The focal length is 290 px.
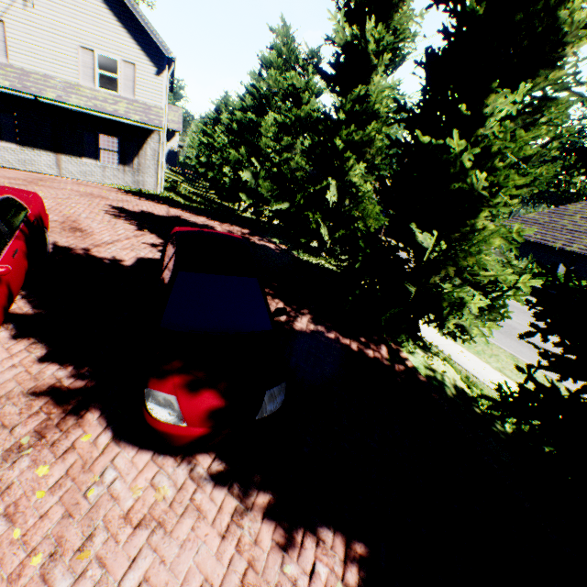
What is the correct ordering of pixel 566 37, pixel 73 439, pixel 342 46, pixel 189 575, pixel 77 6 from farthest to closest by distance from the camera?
pixel 77 6 > pixel 342 46 > pixel 566 37 > pixel 73 439 > pixel 189 575

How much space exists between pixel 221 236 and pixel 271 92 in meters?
18.2

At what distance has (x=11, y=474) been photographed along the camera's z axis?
306 cm

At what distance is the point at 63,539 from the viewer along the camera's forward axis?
2.75 m

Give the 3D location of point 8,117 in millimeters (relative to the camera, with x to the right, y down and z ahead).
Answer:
(-13509, -8331, 13922)

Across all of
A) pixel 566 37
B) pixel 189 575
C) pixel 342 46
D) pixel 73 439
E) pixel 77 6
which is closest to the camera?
pixel 189 575

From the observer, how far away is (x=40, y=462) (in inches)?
126

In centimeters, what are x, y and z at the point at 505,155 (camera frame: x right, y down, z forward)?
(443, -288, 612)

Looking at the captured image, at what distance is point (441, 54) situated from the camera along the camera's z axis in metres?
6.13

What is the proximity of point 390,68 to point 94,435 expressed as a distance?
13.3 m

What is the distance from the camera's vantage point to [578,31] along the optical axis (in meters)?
5.46

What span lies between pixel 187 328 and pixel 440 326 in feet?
18.2

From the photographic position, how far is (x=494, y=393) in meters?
7.52

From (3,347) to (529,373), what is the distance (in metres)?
7.70

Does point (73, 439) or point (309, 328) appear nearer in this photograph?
point (73, 439)

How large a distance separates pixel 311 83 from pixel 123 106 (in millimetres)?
9497

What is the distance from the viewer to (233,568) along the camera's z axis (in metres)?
2.90

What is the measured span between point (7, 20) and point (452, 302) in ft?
68.5

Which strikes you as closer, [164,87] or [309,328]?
[309,328]

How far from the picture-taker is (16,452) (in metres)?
3.23

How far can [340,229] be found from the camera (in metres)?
11.0

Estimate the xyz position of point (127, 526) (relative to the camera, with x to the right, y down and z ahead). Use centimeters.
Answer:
(-167, 234, 296)
